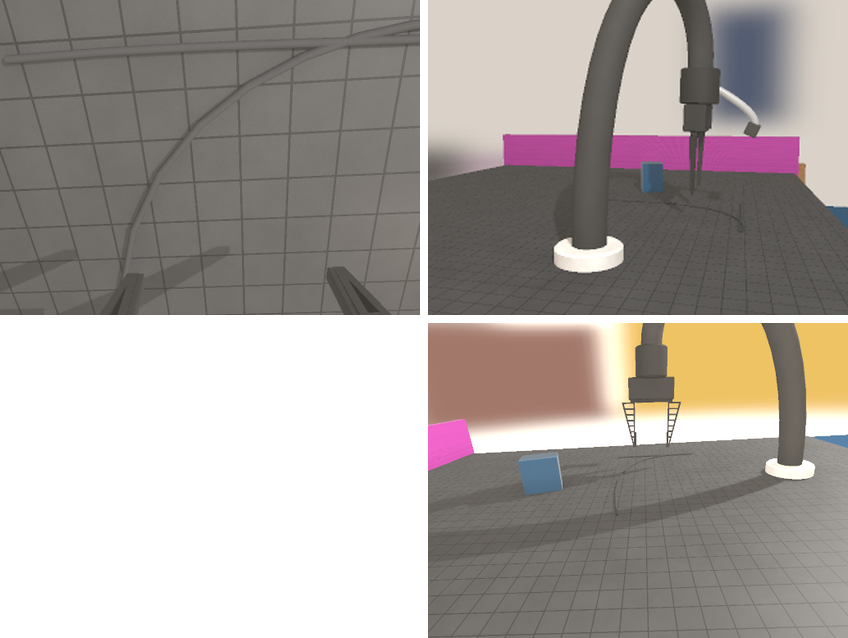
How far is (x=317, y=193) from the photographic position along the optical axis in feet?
0.553

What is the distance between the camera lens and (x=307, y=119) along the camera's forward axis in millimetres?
153

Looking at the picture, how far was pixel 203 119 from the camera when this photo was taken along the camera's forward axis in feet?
0.495

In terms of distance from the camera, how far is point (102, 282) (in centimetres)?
19.6

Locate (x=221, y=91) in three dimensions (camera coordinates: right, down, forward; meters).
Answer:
(0.006, -0.030, 0.149)

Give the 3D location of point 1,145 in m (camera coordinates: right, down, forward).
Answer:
(-0.103, -0.006, 0.162)

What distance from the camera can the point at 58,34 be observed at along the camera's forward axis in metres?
0.141

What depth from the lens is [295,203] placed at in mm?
171

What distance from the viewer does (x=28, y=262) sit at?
7.54 inches

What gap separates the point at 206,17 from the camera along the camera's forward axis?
0.450 feet

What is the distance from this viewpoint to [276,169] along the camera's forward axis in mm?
164
